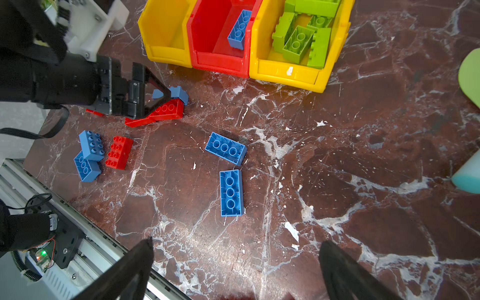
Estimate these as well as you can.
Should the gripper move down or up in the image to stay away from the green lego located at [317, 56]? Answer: Down.
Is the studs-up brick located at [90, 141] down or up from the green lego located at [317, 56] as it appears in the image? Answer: Down.
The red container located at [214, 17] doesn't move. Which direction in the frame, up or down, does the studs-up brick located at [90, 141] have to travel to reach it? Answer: Up.
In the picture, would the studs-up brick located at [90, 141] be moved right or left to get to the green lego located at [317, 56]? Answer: Right.
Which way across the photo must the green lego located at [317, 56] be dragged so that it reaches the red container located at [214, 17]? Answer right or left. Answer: Left.
